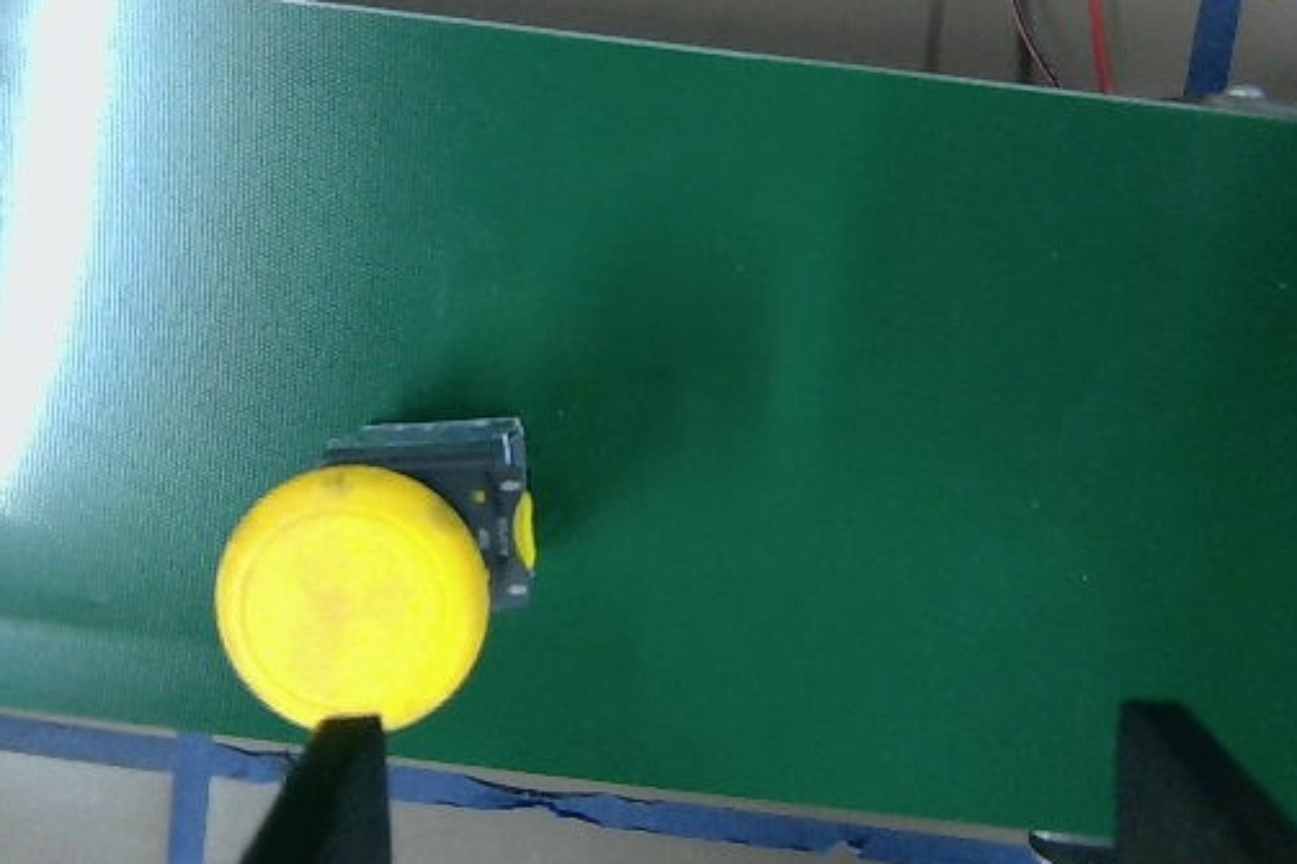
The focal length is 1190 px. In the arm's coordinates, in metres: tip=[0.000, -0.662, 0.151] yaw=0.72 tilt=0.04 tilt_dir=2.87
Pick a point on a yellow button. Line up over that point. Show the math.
Yellow button: at (354, 602)
Spot straight below the gripper: (725, 567)
Error right in the picture ≈ -0.060 m
Error up in the picture ≈ 0.012 m (as if seen from straight overhead; perspective puts the point's pixel below the landing spot)
Picture right, in the arm's axes = (cos(yaw), sin(yaw)) = (cos(0.72), sin(0.72)) = (0.752, 0.659)
Picture up, in the arm's axes = (-sin(yaw), cos(yaw)) = (-0.659, 0.752)
Move = error right · picture right + error up · picture up = -0.060 · (0.752, 0.659) + 0.012 · (-0.659, 0.752) = (-0.053, -0.031) m
New position = tip + move = (0.000, -0.662) + (-0.053, -0.031) = (-0.053, -0.693) m
Distance to move = √((-0.053)² + (-0.031)²) = 0.061 m
Lined up before the move (within 0.02 m)? 0.061 ≥ 0.02, so no
